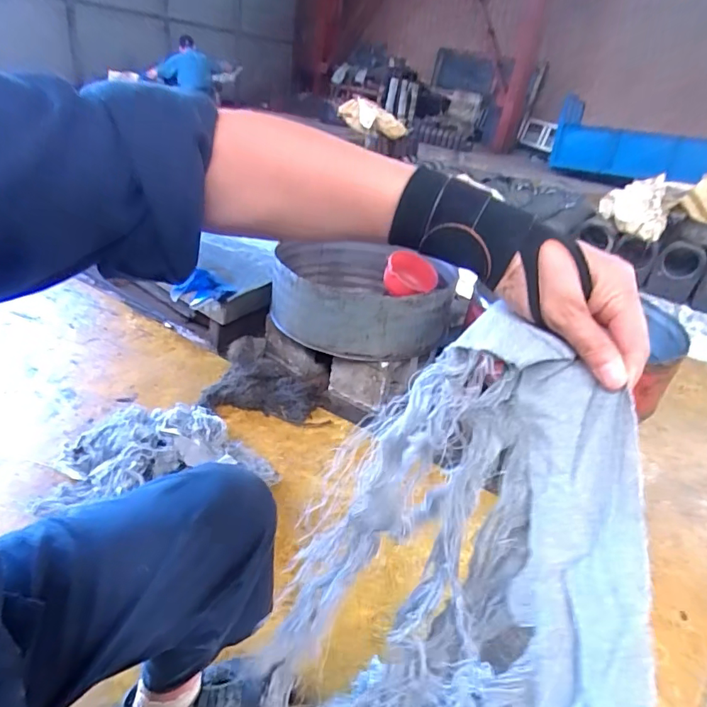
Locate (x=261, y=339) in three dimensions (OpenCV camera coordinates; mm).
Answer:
(-298, -46, 1566)

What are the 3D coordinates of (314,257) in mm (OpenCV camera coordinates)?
(-132, -328, 1654)

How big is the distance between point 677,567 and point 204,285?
141.8 cm

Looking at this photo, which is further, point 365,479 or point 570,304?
point 365,479

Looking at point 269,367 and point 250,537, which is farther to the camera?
point 269,367

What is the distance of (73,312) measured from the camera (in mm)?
1676

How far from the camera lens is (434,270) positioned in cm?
151.3

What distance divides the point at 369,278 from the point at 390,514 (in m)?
1.382

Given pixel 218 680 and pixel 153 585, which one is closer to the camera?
pixel 153 585

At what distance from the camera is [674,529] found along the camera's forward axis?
114.7cm

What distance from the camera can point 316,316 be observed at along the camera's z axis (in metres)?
1.296

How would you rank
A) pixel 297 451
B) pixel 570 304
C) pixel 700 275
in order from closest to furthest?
1. pixel 570 304
2. pixel 297 451
3. pixel 700 275

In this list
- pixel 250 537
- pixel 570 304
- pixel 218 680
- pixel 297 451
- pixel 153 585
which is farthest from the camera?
pixel 297 451

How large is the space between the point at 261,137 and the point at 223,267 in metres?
1.573

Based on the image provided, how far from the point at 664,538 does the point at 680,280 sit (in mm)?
1730

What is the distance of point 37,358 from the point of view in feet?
4.637

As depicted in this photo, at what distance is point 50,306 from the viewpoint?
5.602 ft

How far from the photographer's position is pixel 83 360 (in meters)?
1.453

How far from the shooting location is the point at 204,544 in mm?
463

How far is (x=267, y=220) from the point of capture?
1.115ft

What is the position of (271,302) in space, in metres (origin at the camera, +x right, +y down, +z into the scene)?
(-0.257, -0.158, 1.513)

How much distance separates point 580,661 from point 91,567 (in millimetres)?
395

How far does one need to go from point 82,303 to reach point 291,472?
1.110 meters
